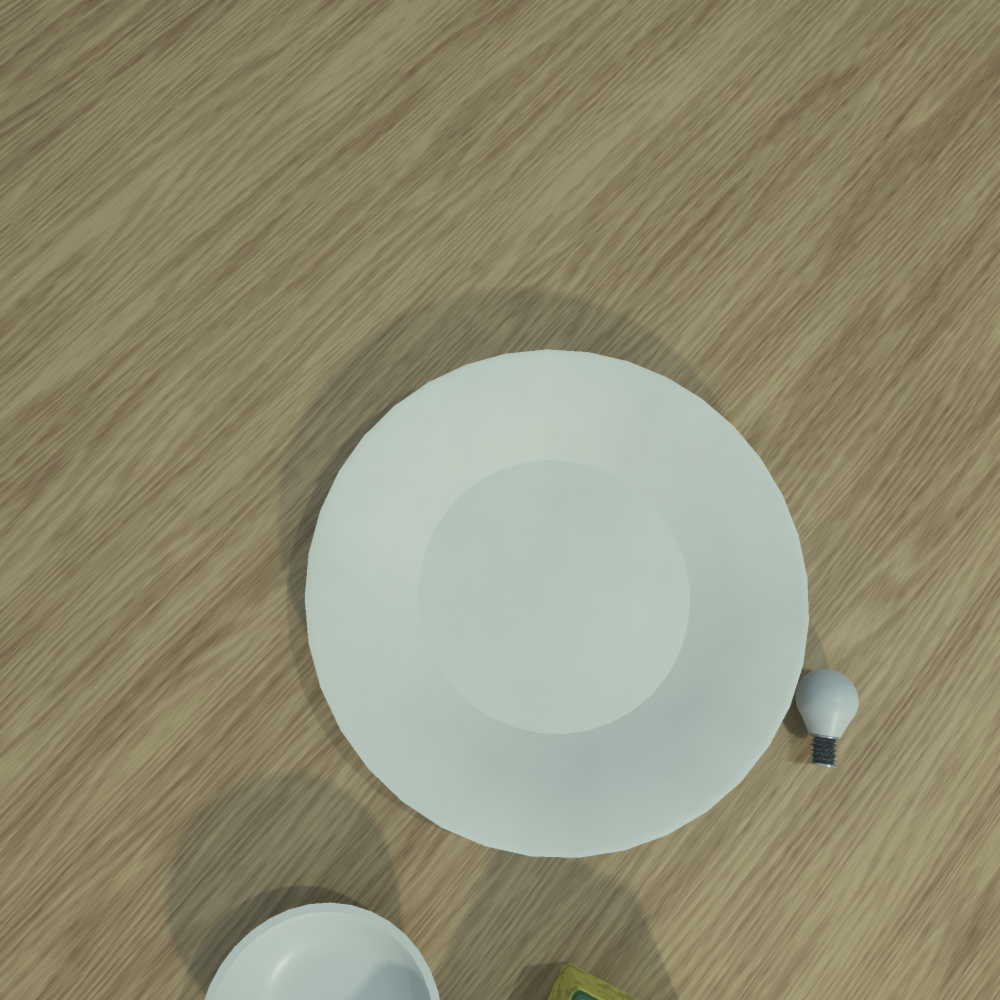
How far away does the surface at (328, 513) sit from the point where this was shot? 33.1 cm.
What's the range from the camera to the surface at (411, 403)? 34.3 cm.
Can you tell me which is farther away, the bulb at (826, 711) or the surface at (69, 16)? The surface at (69, 16).
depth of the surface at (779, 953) 32.8 cm.
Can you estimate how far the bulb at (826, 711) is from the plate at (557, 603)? 11.5 cm.
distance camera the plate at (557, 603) 34.8 cm.
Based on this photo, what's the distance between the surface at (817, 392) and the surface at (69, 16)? 39.8 cm.
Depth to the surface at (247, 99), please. 39.3 cm.
